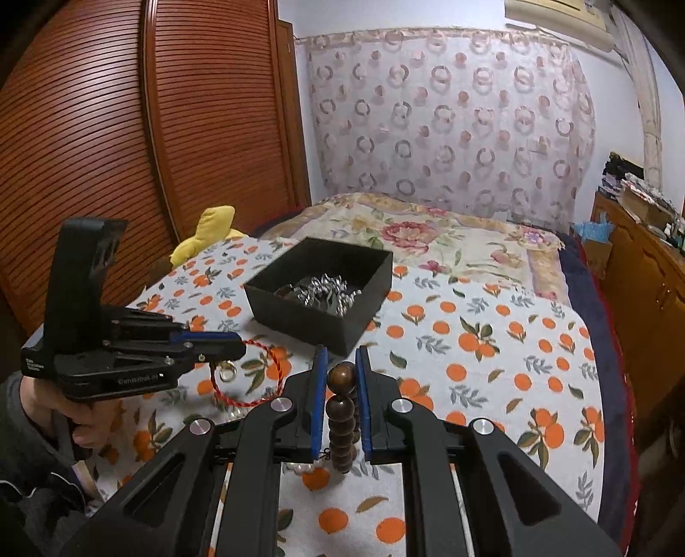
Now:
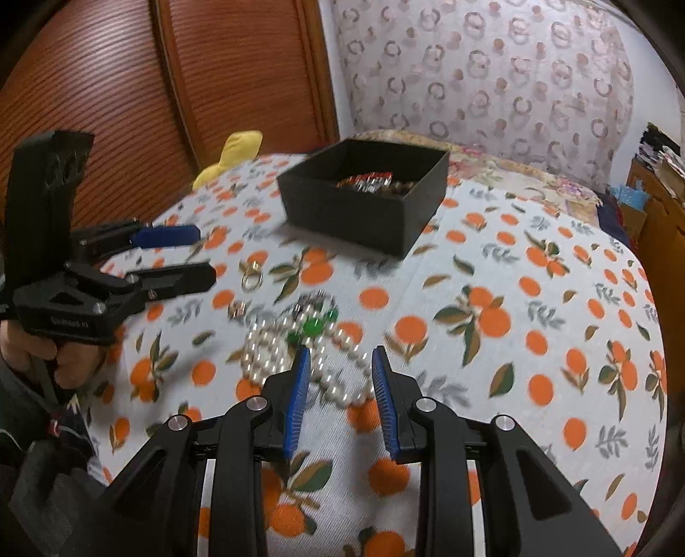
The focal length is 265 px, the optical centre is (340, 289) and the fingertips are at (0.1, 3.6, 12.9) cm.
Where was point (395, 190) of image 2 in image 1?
[341, 297]
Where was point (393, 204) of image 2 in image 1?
[334, 319]
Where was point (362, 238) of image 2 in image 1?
[312, 341]
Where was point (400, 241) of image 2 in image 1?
[343, 344]
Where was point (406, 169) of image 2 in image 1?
[355, 269]
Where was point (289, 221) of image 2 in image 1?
[255, 319]
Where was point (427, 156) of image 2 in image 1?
[374, 257]
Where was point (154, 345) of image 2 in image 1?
[151, 421]
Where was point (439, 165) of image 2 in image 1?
[383, 266]
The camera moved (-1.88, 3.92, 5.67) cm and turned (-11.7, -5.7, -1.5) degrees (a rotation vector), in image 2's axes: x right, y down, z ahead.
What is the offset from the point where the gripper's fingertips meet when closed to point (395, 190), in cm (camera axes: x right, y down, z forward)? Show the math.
Same point in image 1: (341, 297)
Lens distortion: too large to triangulate
Depth ≈ 23.4 cm
Right of the camera ≈ 5.2 cm
Down from the camera ≈ -9.4 cm
From the fingertips = (right, down, depth) - fingertips = (5.2, -9.4, 23.4) - (0.1, 3.6, 12.9) = (5.1, -13.0, 10.5) cm
Between the fingers? no
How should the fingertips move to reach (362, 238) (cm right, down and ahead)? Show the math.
Same point in image 1: (312, 341)
Lens distortion: small
With the camera's turn undone = (312, 341) rotated by (11.7, 5.7, 1.5) degrees = (338, 286)
Shift in y = 286 - 238 = 48 px
Pixels from centre = 286 - 289 = -3 px
Depth = (focal length × move down - pixels from centre × move ahead) / shift = (265 × 3.92 - (-3) × 5.67) / 48 = (1038.8 - (-17.01)) / 48 = 1055.81 / 48 = 22.0 cm
Right of the camera = (x - centre x) × depth / focal length = (362 - 340) × 22.0 / 265 = 1.8 cm
Down from the camera = (y - centre y) × depth / focal length = (238 - 289) × 22.0 / 265 = -4.2 cm
From the fingertips = (right, down, depth) - fingertips = (1.8, -4.2, 22.0) - (0.1, 3.6, 12.9) = (1.7, -7.8, 9.1) cm
Between the fingers? no
